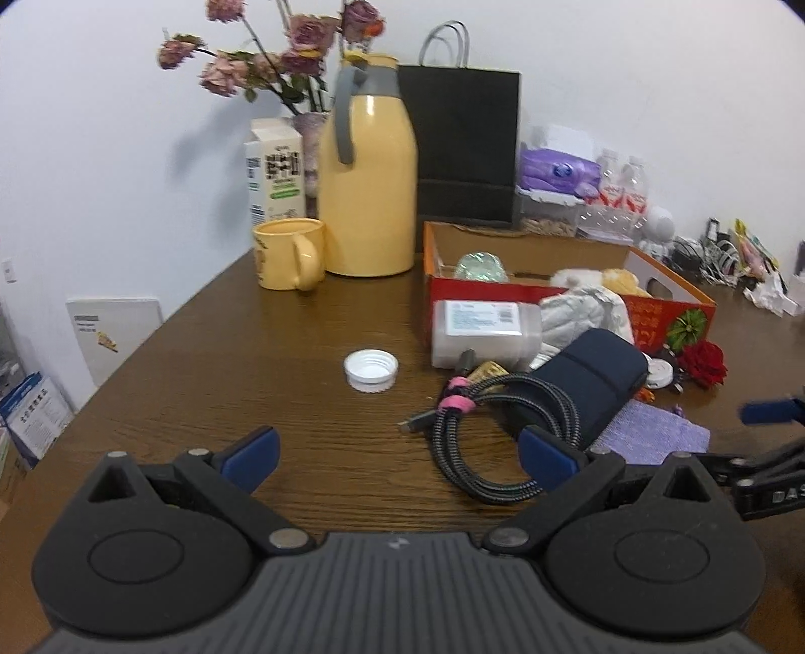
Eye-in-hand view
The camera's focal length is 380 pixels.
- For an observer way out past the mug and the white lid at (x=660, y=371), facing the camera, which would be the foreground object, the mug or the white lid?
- the mug
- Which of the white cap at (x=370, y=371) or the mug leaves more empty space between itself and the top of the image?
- the white cap
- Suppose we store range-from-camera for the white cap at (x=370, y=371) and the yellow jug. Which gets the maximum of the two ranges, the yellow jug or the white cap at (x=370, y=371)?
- the yellow jug
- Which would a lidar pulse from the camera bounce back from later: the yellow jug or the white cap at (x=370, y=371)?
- the yellow jug
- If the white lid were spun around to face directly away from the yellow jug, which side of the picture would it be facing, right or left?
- right
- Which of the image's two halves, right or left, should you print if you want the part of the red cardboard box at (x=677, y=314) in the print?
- right
